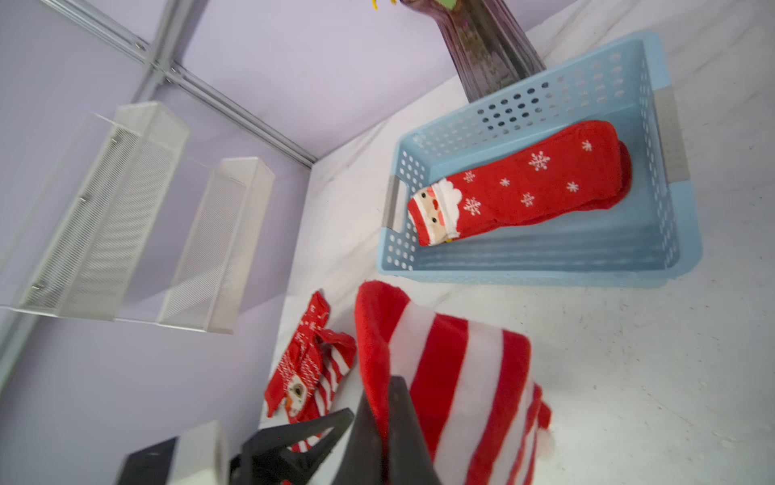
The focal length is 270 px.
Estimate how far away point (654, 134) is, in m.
0.227
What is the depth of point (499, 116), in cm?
35.3
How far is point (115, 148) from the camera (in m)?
0.497
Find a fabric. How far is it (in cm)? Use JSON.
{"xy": [571, 172], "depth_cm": 30.0}
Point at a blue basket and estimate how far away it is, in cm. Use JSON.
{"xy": [633, 245], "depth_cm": 26.3}
